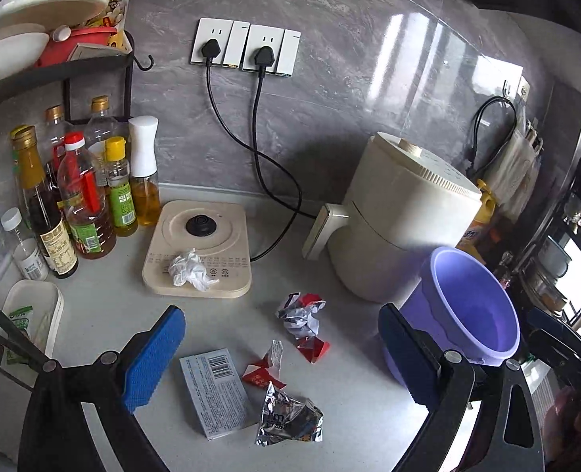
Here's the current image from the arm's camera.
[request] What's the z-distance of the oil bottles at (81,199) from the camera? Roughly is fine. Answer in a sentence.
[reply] The oil bottles at (81,199) is at a depth of 263 millimeters.
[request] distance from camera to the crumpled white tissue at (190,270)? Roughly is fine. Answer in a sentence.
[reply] In camera coordinates, the crumpled white tissue at (190,270) has a depth of 311 millimeters.
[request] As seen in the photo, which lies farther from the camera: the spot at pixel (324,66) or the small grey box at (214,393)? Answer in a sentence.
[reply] Between the spot at pixel (324,66) and the small grey box at (214,393), the more distant from the lens is the spot at pixel (324,66).
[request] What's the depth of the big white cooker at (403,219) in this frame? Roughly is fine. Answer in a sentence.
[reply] From the lens, the big white cooker at (403,219) is about 311 millimeters away.
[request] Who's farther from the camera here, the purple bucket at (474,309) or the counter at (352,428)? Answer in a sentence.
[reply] Between the purple bucket at (474,309) and the counter at (352,428), the more distant from the lens is the purple bucket.
